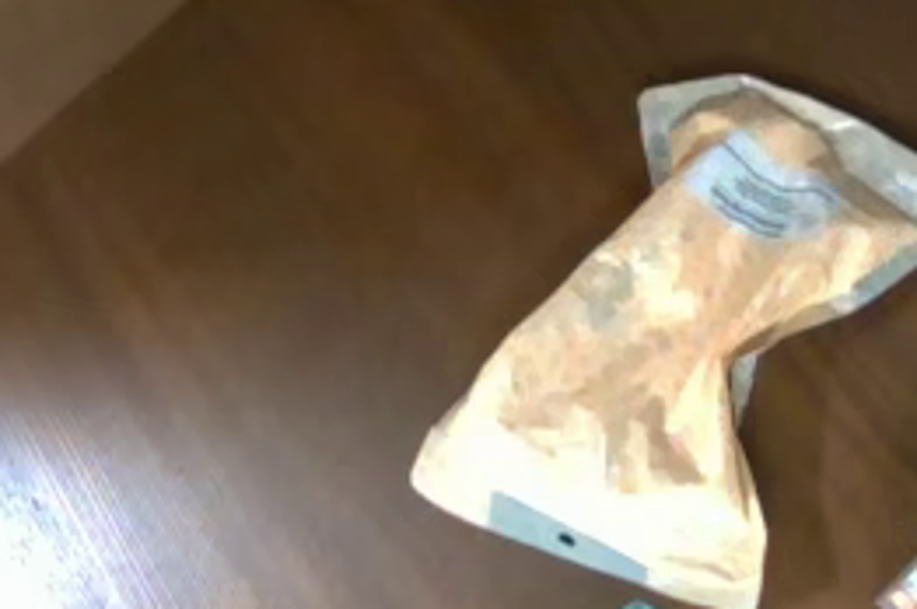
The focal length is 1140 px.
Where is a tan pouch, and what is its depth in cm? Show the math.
Location: (579, 456)
Endpoints: (571, 559), (814, 102)
Size in the image = √((814 - 571)² + (559 - 102)²) = 518 px
Physical size ≈ 21.5 cm
Distance from the camera = focal length × physical size / size in the image = 1140 × 21.5 / 518 = 47.3 cm
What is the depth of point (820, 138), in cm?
47.0
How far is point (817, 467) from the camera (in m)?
0.45
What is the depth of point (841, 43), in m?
0.49
